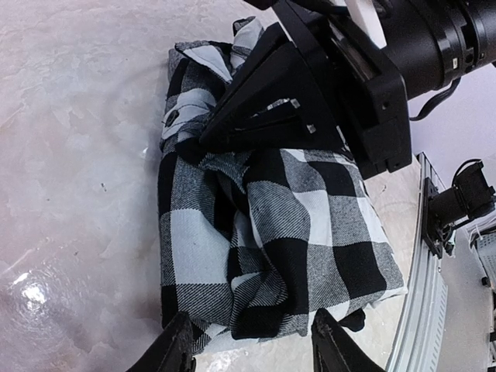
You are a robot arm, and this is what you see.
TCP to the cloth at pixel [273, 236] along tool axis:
4.3 cm
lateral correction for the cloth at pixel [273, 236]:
right 1.1 cm
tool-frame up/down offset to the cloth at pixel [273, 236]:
up 0.9 cm
